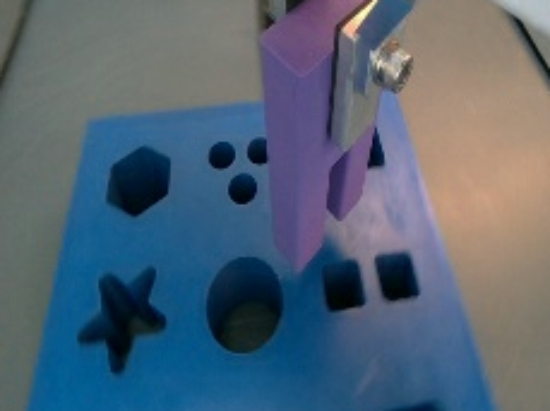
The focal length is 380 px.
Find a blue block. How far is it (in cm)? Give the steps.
Pixel: (169, 224)
Opposite edges: (56, 288), (455, 288)
Size in the image = 455 - 56 = 399 px
Real size ≈ 22.6 cm
Depth = focal length × real size / size in the image = 380 × 22.6 / 399 = 21.5 cm
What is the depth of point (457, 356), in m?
0.198
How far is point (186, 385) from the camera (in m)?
0.187
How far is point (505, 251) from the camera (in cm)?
28.6
